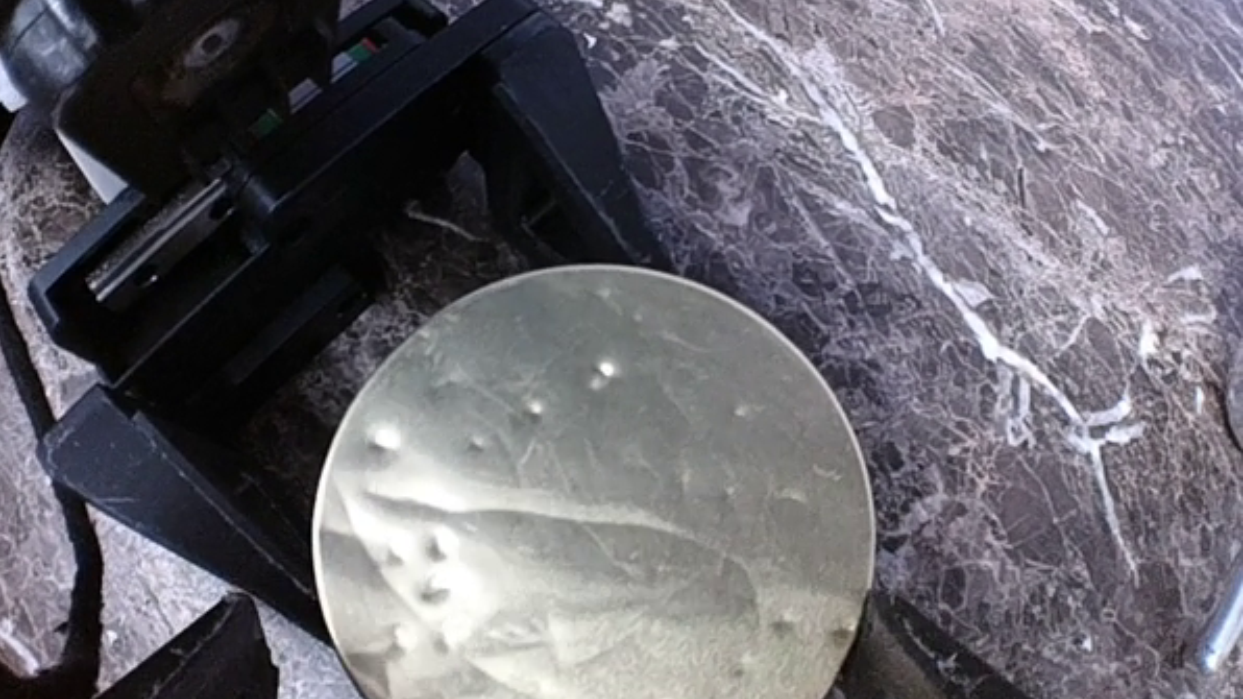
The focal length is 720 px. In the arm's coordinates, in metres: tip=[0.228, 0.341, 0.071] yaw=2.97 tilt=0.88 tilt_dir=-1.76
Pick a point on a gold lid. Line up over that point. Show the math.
Gold lid: pixel (597, 499)
Spot straight below the gripper: (558, 644)
Offset right in the picture ≈ 0.006 m
Offset up in the picture ≈ 0.020 m
Picture right, in the arm's axes = (cos(yaw), sin(yaw)) = (cos(2.97), sin(2.97)) = (-0.985, 0.171)
Picture up, in the arm's axes = (-sin(yaw), cos(yaw)) = (-0.171, -0.985)
Move = offset right × picture right + offset up × picture up = 0.006 × (-0.985, 0.171) + 0.020 × (-0.171, -0.985) = (-0.009, -0.019) m
Goal = tip + move = (0.228, 0.341) + (-0.009, -0.019) = (0.219, 0.322) m
Distance to move = √((-0.009)² + (-0.019)²) = 0.021 m
Lined up before moving (within 0.02 m)? 0.021 ≥ 0.02, so no
